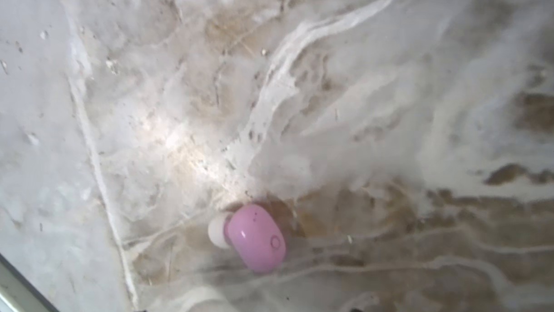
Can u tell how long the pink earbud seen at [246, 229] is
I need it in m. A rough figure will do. 0.03 m
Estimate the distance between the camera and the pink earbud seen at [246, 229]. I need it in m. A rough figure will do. 0.10 m
